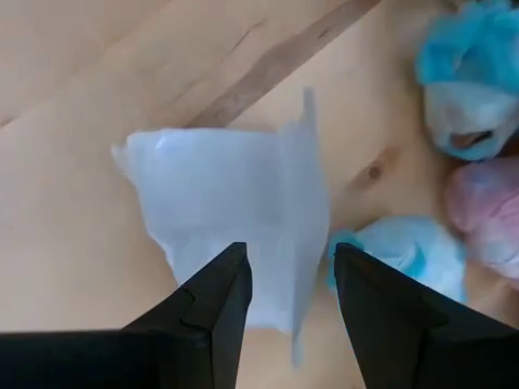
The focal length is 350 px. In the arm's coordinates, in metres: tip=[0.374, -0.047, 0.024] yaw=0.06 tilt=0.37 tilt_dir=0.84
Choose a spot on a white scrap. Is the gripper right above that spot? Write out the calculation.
White scrap: at (228, 200)
Where the gripper would land: (273, 245)
Offset right in the picture: about -0.016 m
Offset up in the picture: about 0.017 m
Picture right, in the arm's axes = (cos(yaw), sin(yaw)) = (cos(0.06), sin(0.06)) = (0.998, 0.060)
Picture up, in the arm's axes = (-sin(yaw), cos(yaw)) = (-0.060, 0.998)
Move = offset right * picture right + offset up * picture up = -0.016 * (0.998, 0.060) + 0.017 * (-0.060, 0.998) = (-0.017, 0.016) m
Target = tip + move = (0.374, -0.047) + (-0.017, 0.016) = (0.357, -0.031) m
Distance to move = sqrt((-0.017)^2 + 0.016^2) = 0.023 m
Lined up (within 0.02 m)? 0.023 >= 0.02, so no
